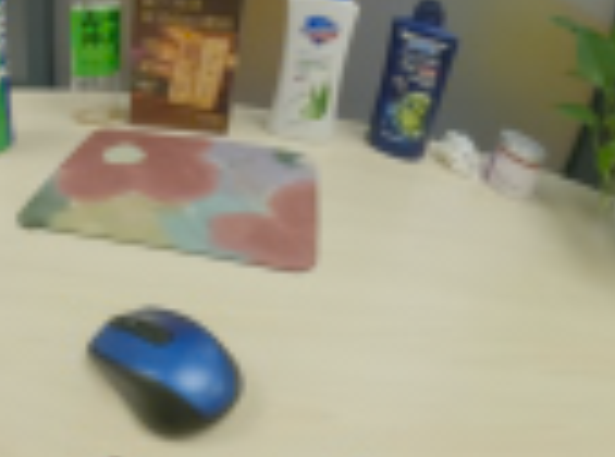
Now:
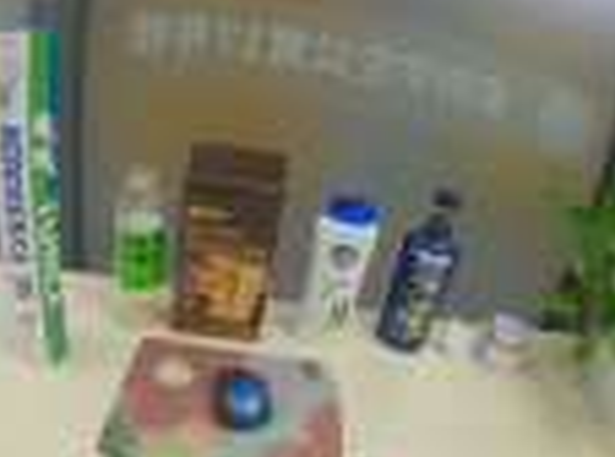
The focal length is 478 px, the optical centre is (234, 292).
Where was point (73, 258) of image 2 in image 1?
[42, 82]
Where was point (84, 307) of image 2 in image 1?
[40, 112]
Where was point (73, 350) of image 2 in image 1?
[18, 142]
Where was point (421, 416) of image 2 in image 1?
[419, 213]
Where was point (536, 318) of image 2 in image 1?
[552, 171]
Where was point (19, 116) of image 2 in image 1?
out of view
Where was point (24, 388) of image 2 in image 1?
out of view
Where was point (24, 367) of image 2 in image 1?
out of view
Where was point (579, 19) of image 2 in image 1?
out of view
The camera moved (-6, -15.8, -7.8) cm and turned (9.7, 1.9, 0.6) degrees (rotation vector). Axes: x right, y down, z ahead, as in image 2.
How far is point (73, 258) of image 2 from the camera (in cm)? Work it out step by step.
In image 1: (42, 82)
Lens distortion: too large to triangulate
Estimated depth ~ 80.6 cm
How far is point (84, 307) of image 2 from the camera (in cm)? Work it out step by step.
In image 1: (40, 112)
Lens distortion: too large to triangulate
Estimated depth ~ 66.1 cm
